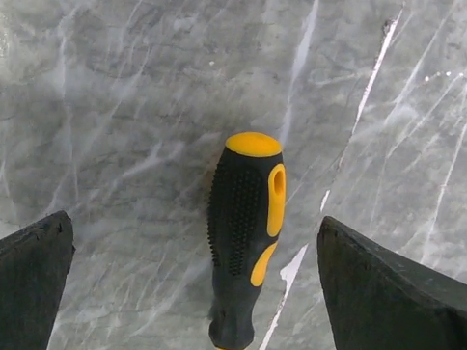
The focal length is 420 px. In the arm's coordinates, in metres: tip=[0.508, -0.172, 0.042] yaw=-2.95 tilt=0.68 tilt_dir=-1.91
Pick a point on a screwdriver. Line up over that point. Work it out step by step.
Screwdriver: at (247, 194)
Where the gripper would land: (173, 198)
Error right in the picture ≈ 0.020 m
Error up in the picture ≈ 0.008 m
Picture right, in the arm's axes = (cos(yaw), sin(yaw)) = (cos(-2.95), sin(-2.95)) = (-0.982, -0.190)
Picture up, in the arm's axes = (-sin(yaw), cos(yaw)) = (0.190, -0.982)
Move = error right × picture right + error up × picture up = 0.020 × (-0.982, -0.190) + 0.008 × (0.190, -0.982) = (-0.018, -0.012) m
Target = tip + move = (0.508, -0.172) + (-0.018, -0.012) = (0.490, -0.184) m
Distance to move = √((-0.018)² + (-0.012)²) = 0.022 m
Lined up already (within 0.02 m)? 0.022 ≥ 0.02, so no
